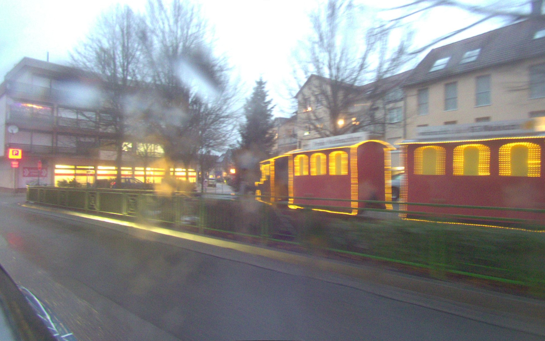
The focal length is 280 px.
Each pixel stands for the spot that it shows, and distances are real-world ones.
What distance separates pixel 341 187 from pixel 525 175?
4010 millimetres

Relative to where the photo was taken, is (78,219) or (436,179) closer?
(436,179)

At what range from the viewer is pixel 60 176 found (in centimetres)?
3112

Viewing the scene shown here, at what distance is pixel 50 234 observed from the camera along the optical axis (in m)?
7.46

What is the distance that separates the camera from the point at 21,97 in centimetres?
2859

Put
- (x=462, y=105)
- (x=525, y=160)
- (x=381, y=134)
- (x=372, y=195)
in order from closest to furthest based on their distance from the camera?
(x=525, y=160) → (x=372, y=195) → (x=462, y=105) → (x=381, y=134)

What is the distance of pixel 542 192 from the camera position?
5.71m

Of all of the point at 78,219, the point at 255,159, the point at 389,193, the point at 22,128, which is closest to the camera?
the point at 389,193

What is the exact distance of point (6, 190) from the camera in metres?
30.2

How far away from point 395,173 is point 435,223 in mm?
1459

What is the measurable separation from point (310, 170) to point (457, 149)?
4102mm

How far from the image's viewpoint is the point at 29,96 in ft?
93.9

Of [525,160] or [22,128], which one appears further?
[22,128]

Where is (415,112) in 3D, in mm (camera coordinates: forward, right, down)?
(23119, 12027, -4535)

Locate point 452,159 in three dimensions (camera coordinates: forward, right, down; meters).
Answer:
(6.62, 4.30, -0.22)

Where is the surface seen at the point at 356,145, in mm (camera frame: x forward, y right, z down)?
(7853, 2450, -658)

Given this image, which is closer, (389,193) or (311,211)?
(389,193)

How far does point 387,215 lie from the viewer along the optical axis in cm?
931

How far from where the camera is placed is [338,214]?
9481mm

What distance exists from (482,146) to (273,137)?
12483 mm

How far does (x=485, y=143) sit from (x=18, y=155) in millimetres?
33608

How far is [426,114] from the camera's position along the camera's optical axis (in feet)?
73.8

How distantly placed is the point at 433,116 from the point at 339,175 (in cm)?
1788
